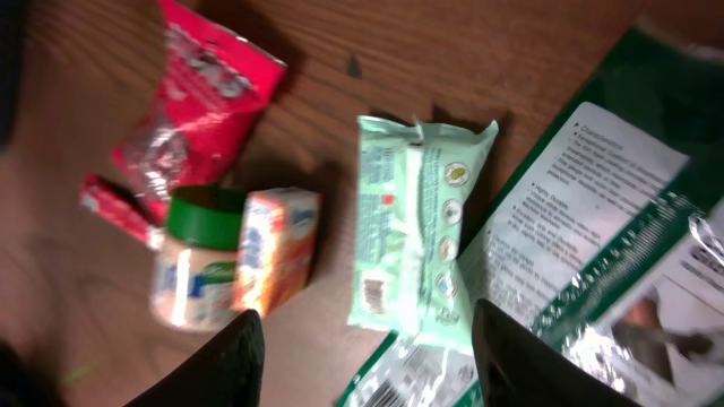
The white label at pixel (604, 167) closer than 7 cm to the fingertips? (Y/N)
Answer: N.
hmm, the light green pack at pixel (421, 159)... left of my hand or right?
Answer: The light green pack at pixel (421, 159)? right.
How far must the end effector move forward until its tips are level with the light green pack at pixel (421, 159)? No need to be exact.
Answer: Close to 12 cm.
